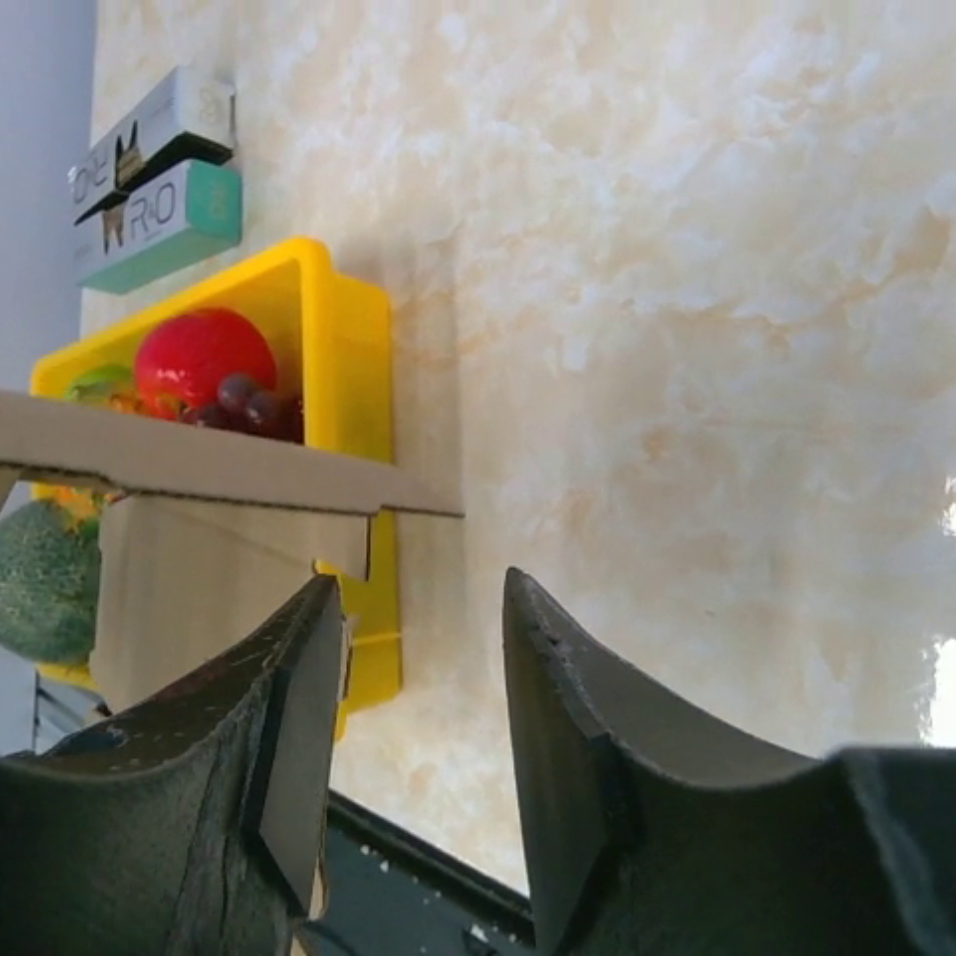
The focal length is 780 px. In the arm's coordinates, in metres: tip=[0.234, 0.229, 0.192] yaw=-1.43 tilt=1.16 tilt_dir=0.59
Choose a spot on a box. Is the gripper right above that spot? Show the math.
Box: at (134, 469)
Spot straight below the gripper: (783, 577)
Error right in the image ~ 0.004 m
Error up in the image ~ 0.018 m
Image right, in the arm's axes = (cos(yaw), sin(yaw)) = (cos(-1.43), sin(-1.43)) = (0.140, -0.990)
Image up, in the arm's axes = (-sin(yaw), cos(yaw)) = (0.990, 0.140)
Move = error right * image right + error up * image up = 0.004 * (0.140, -0.990) + 0.018 * (0.990, 0.140) = (0.018, -0.001) m
Target = tip + move = (0.234, 0.229) + (0.018, -0.001) = (0.252, 0.228) m
Distance to move = sqrt(0.018**2 + (-0.001)**2) = 0.018 m
Lined up (within 0.02 m)? 0.018 < 0.02, so yes
